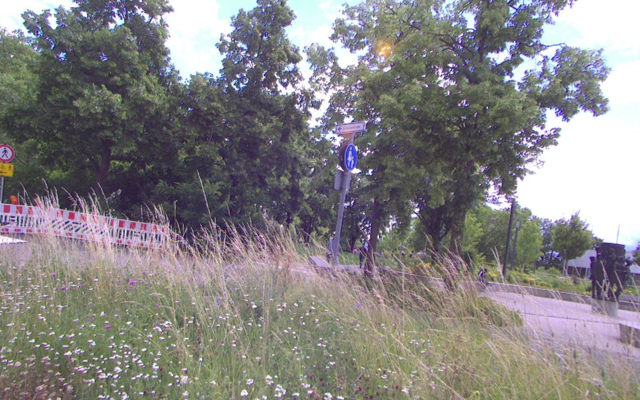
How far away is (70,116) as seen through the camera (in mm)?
15281

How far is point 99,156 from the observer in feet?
68.3

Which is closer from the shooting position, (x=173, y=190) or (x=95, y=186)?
(x=173, y=190)

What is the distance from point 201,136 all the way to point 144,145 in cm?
237

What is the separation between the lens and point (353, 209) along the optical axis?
50.5m

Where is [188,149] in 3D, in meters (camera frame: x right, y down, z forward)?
(-6.79, -2.50, 21.38)

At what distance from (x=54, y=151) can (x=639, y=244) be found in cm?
4065

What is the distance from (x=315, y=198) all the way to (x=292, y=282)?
3492 cm

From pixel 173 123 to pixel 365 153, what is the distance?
8766 millimetres

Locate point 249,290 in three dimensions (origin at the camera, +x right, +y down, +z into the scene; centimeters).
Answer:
(-94, 116, 547)

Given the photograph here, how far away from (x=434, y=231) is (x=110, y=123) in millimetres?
21550

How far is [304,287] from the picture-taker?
5333 mm

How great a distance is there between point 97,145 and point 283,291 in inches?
689

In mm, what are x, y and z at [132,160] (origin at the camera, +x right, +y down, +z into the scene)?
(-8931, -1807, 19530)

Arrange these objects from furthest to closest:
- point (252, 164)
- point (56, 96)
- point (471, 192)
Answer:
point (252, 164), point (56, 96), point (471, 192)

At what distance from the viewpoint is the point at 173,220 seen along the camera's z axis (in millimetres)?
19488

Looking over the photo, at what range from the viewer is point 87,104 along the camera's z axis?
14.3 meters

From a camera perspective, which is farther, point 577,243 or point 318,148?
point 318,148

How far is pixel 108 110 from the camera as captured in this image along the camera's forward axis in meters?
14.7

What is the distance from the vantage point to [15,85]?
17772 mm

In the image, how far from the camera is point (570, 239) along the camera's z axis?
32.4 meters

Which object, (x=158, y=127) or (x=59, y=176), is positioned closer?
(x=158, y=127)

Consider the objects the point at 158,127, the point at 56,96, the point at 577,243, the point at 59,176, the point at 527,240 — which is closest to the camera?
the point at 56,96
